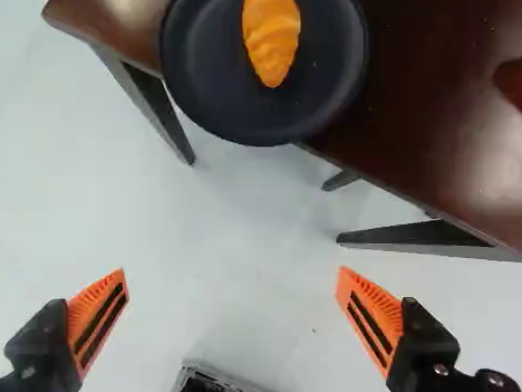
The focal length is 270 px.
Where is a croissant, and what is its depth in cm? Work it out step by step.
Pixel: (271, 30)
Endpoints: (242, 29), (300, 29)
Size in pixels = 300 − 242 = 58 px
Actual size ≈ 6.6 cm
Distance from the camera = focal length × actual size / size in pixels = 270 × 6.6 / 58 = 30.7 cm
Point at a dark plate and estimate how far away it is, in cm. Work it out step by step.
Pixel: (205, 83)
Endpoints: (161, 61), (368, 35)
Size in pixels = √((368 − 161)² + (61 − 35)²) = 209 px
Actual size ≈ 25.2 cm
Distance from the camera = focal length × actual size / size in pixels = 270 × 25.2 / 209 = 32.6 cm
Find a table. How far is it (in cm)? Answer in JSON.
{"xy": [399, 110], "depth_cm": 33.1}
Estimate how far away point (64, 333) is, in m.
0.117
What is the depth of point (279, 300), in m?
1.011
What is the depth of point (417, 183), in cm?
32.4
